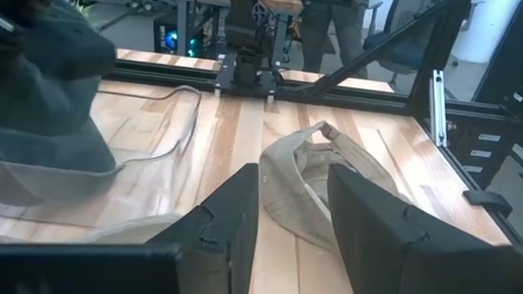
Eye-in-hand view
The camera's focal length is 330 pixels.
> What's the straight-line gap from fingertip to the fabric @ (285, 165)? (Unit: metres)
I'd put it at 0.269 metres.
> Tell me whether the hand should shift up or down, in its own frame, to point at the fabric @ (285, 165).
It's down.
